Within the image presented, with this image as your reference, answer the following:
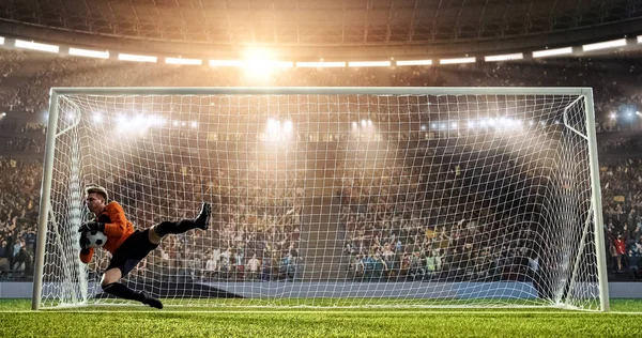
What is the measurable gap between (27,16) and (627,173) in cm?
2112

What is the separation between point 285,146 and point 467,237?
7981mm

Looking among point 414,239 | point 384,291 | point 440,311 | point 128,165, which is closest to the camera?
point 440,311

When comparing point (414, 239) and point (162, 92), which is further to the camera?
point (414, 239)

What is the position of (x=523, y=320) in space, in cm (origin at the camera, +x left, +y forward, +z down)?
(-201, 520, 150)

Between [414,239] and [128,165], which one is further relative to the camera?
[128,165]

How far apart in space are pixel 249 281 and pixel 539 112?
1367cm

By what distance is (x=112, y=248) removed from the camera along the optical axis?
550cm

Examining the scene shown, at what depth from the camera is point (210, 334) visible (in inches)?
162

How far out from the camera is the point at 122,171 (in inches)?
619

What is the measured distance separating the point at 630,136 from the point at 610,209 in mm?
4658

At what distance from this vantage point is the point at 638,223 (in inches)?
629

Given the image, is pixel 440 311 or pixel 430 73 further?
pixel 430 73

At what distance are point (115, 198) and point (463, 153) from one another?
9.19 meters

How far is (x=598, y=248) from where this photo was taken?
21.9 ft

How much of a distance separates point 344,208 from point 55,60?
12795 millimetres

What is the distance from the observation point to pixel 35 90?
2022 cm

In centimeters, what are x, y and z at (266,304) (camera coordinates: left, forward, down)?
(89, 869, 224)

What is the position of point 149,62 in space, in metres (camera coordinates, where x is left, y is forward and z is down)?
(6.41, 19.64, -3.97)

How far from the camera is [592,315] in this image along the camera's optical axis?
19.2ft

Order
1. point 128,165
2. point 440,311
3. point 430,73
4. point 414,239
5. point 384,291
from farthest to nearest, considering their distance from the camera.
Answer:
1. point 430,73
2. point 128,165
3. point 414,239
4. point 384,291
5. point 440,311

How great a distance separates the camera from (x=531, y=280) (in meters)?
10.9

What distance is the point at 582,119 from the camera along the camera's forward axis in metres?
12.0
